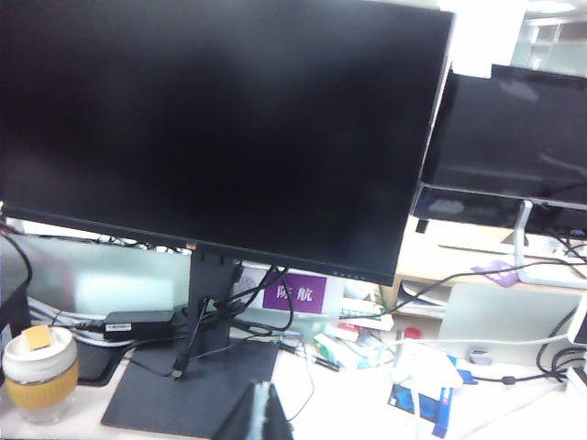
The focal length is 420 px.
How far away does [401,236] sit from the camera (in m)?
0.515

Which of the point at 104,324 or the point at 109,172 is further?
the point at 104,324

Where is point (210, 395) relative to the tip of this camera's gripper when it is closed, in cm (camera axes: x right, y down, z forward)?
(-13.3, 23.5, 55.9)

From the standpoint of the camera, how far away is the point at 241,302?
71.1 cm

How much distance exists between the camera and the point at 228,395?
0.658 m

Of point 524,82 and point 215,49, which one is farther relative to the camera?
point 524,82

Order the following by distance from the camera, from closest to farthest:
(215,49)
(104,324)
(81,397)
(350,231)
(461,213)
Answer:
(215,49) < (350,231) < (81,397) < (104,324) < (461,213)

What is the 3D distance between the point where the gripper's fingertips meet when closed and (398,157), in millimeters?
422

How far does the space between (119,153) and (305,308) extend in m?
0.423

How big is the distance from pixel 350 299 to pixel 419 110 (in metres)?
0.496

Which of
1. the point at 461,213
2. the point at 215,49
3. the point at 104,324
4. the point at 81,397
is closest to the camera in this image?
the point at 215,49

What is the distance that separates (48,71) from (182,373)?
47.6cm

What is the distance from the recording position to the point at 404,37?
1.448 ft

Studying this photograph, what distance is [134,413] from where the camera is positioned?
607mm

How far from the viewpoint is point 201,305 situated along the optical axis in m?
0.689

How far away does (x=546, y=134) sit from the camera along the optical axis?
2.704 feet

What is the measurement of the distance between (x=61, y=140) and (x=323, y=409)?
543mm

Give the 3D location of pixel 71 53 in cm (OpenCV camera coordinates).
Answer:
(-27.0, -19.7, 49.0)

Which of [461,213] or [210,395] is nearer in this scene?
[210,395]

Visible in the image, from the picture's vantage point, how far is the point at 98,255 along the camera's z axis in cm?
75.7

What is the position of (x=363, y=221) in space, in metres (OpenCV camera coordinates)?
(0.077, 0.000, 0.514)

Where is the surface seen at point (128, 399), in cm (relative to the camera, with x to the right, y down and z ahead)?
(-26.0, 26.8, 63.0)

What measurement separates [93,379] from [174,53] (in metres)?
0.516

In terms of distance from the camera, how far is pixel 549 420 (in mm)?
701

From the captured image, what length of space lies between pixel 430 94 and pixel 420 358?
503mm

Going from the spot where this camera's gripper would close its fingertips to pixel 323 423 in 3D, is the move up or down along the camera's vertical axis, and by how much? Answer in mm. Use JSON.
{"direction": "down", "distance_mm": 273}

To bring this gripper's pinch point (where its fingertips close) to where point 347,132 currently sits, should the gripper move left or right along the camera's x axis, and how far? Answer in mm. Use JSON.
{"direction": "right", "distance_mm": 62}
